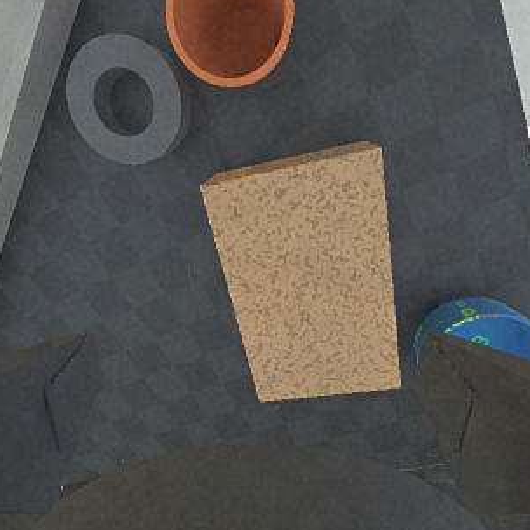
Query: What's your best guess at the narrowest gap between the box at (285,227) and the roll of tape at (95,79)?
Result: 3 centimetres
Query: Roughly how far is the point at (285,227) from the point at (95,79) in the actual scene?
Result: 12 centimetres
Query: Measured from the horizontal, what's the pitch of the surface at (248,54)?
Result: 0°
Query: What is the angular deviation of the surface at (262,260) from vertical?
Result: 90°
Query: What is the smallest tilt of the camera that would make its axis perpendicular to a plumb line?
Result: 67°
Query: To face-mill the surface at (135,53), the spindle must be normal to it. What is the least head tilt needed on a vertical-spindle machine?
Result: 0°
